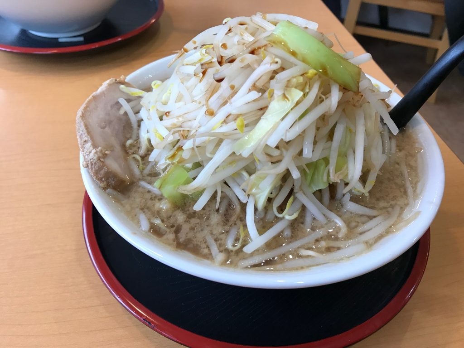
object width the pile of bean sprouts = 0.144 m.
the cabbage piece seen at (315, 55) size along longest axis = 0.056 m.
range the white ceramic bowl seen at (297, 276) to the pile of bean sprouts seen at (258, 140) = 0.076 m.
